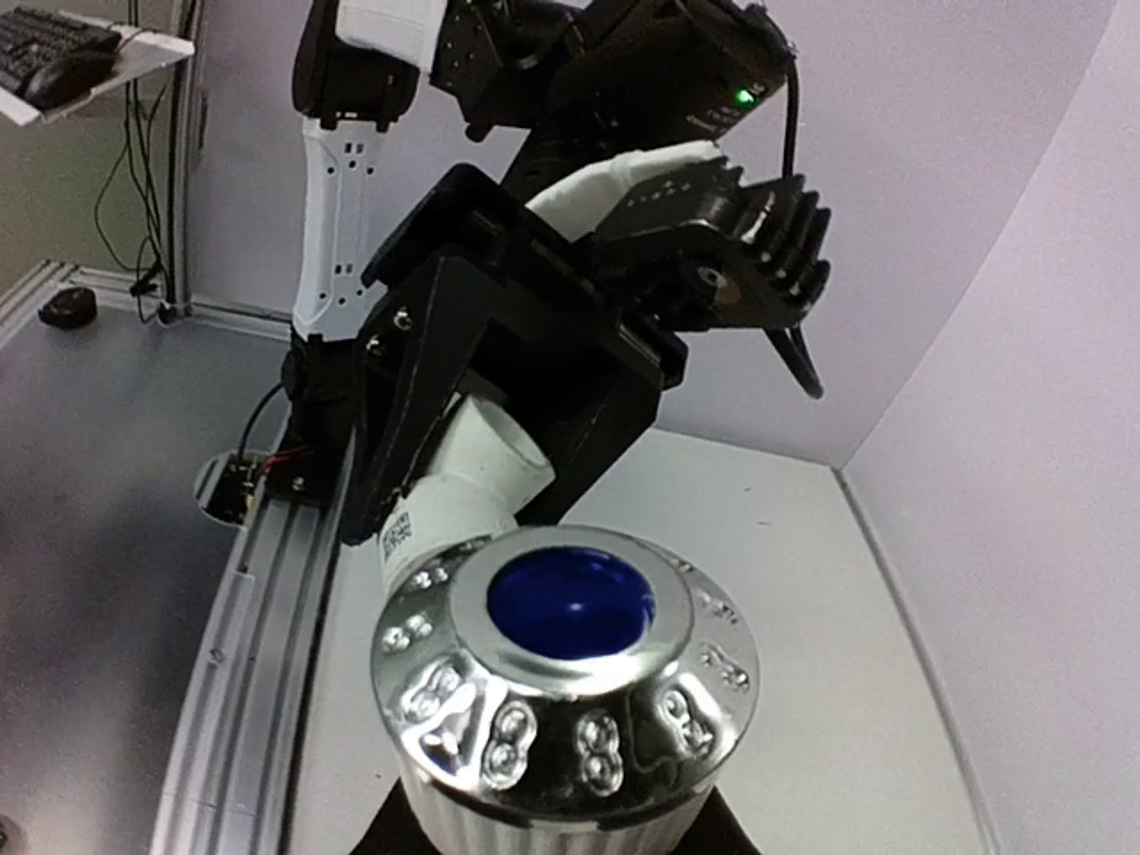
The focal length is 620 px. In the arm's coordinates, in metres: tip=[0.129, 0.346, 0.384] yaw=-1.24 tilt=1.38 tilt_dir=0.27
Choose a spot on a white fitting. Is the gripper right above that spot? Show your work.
White fitting: at (488, 467)
Going straight down, the gripper lands at: (570, 736)
Error right in the image ≈ -0.017 m
Error up in the image ≈ 0.073 m
Image right, in the arm's axes = (cos(yaw), sin(yaw)) = (cos(-1.24), sin(-1.24)) = (0.325, -0.946)
Image up, in the arm's axes = (-sin(yaw), cos(yaw)) = (0.946, 0.325)
Move = error right × image right + error up × image up = -0.017 × (0.325, -0.946) + 0.073 × (0.946, 0.325) = (0.064, 0.040) m
Target = tip + move = (0.129, 0.346) + (0.064, 0.040) = (0.193, 0.386) m
Distance to move = √(0.064² + 0.040²) = 0.075 m
Lined up (within 0.02 m)? 0.075 ≥ 0.02, so no
